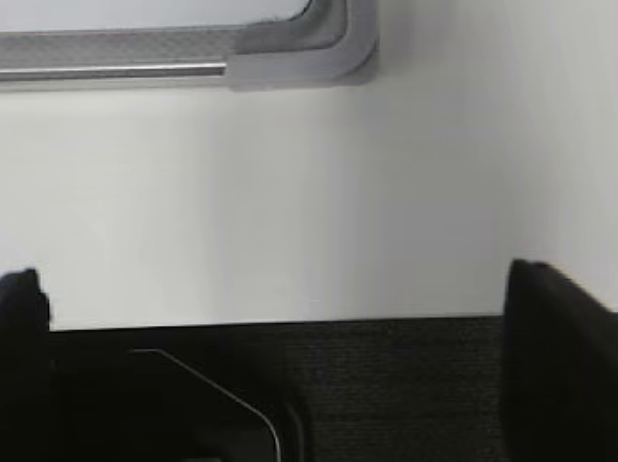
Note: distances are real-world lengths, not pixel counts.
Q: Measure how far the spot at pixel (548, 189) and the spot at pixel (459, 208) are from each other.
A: 2.7 cm
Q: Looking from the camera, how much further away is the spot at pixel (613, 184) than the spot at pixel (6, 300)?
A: 16.2 cm
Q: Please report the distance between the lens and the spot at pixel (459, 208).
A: 26.9 cm
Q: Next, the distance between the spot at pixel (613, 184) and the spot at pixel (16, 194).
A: 18.5 cm
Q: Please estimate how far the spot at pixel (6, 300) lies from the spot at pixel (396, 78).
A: 18.4 cm
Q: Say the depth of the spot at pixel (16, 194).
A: 27.2 cm
